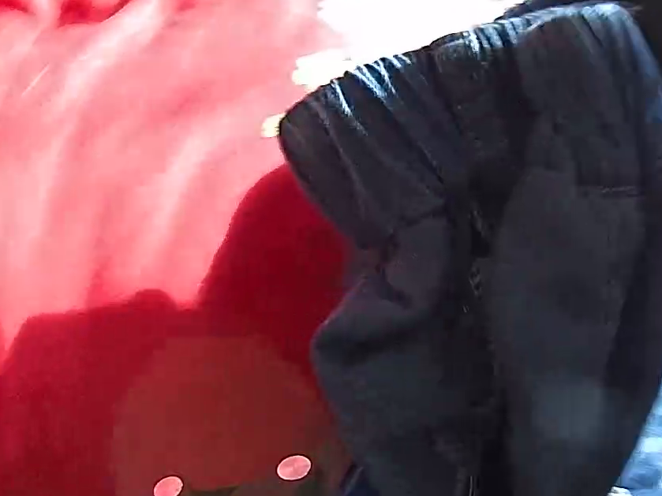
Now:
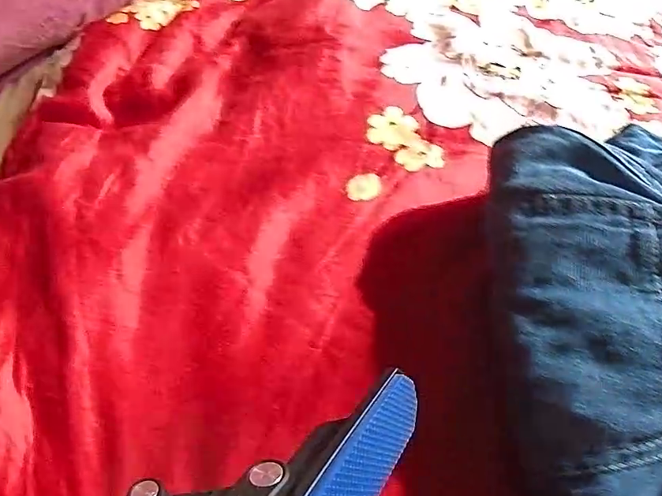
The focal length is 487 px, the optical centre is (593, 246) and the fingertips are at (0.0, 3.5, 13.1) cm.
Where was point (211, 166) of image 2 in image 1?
[139, 80]
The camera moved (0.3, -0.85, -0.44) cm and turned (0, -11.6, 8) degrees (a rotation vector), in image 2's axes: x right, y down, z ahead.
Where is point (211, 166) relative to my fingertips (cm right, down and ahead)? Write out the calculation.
Same point in image 1: (139, 80)
Lens distortion: too large to triangulate
Estimated depth ~ 17.8 cm
Right of the camera ~ -18.4 cm
Down from the camera ~ -3.8 cm
Offset = (right, down, depth) - fingertips = (-18.4, -3.8, 17.8) - (0.0, 3.5, 13.1) = (-18.4, -7.3, 4.7) cm
Between the fingers? no
